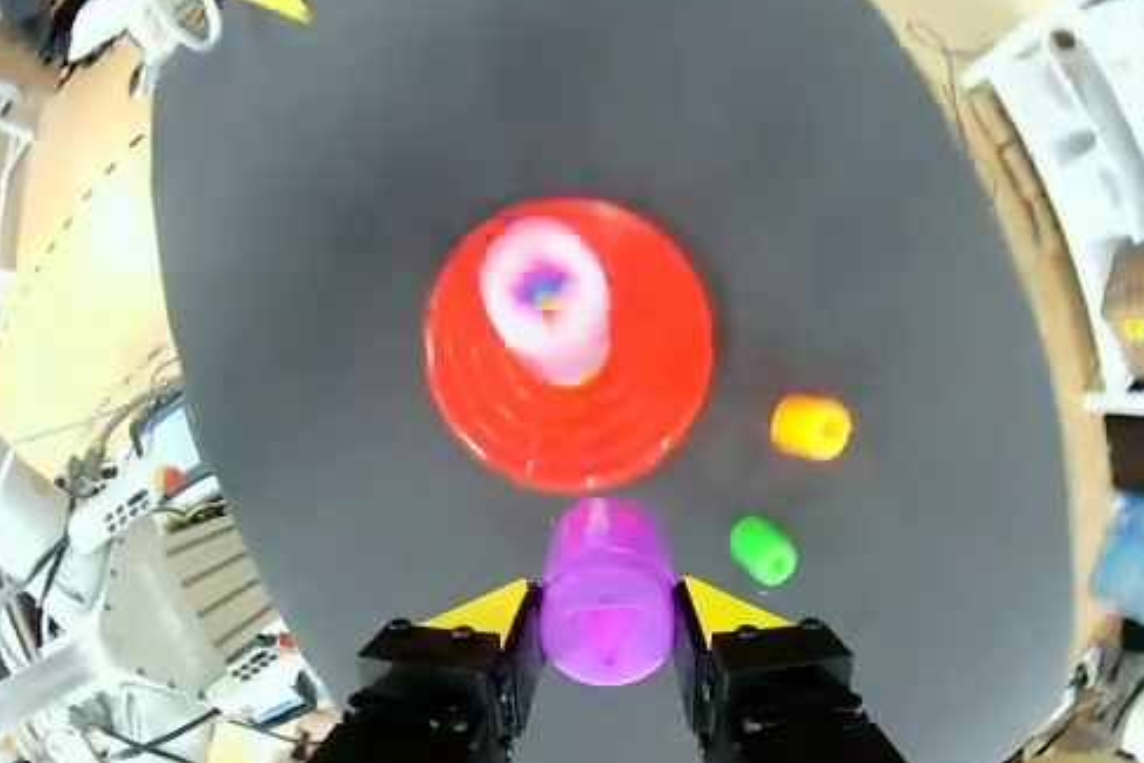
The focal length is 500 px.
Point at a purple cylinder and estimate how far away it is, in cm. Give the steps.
Position in the image: (609, 592)
Edge pixels: (543, 592), (673, 592)
Span in the image = 673 - 543 = 130 px
True span: about 2.9 cm
Distance from the camera = focal length * true span / span in the image = 500 * 2.9 / 130 = 11.2 cm
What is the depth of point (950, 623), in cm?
32.6
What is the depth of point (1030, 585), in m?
0.328
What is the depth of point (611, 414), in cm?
28.0
